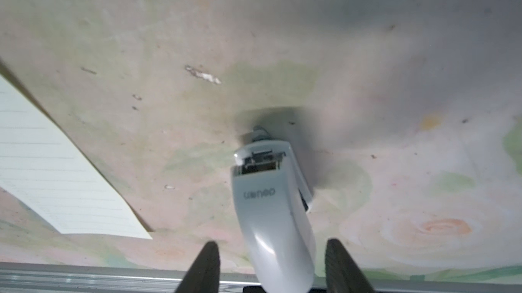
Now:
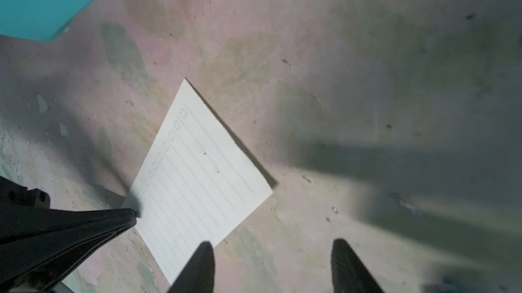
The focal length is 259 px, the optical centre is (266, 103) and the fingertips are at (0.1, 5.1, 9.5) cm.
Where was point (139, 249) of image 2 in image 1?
out of view
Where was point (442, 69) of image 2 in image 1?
out of view
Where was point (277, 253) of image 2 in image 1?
[102, 152]
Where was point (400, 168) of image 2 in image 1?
[182, 35]
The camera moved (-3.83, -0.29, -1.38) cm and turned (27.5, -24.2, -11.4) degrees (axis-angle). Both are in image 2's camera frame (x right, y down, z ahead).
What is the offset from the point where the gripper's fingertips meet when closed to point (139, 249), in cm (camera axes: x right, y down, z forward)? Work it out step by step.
Match in image 1: out of view, so can't triangulate
Depth by eye ≈ 21.3 cm
Right of the camera ≈ -10.5 cm
Down from the camera ≈ 11.2 cm
Offset = (right, down, depth) − fingertips = (-10.5, 11.2, 21.3) − (0.1, 5.1, 9.5) = (-10.6, 6.1, 11.8) cm
Is that point where the fingertips would close? no
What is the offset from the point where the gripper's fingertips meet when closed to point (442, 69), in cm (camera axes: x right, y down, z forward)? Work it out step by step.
Match in image 1: out of view, so can't triangulate
Depth by eye ≈ 8.0 cm
Right of the camera = (x − centre x) × depth ÷ focal length = (442 − 266) × 8.0 ÷ 259 = 5.4 cm
Down from the camera = (y − centre y) × depth ÷ focal length = (69 − 103) × 8.0 ÷ 259 = -1.1 cm
Offset = (right, down, depth) − fingertips = (5.4, -1.1, 8.0) − (0.1, 5.1, 9.5) = (5.3, -6.2, -1.5) cm
Is that point where the fingertips would close? no
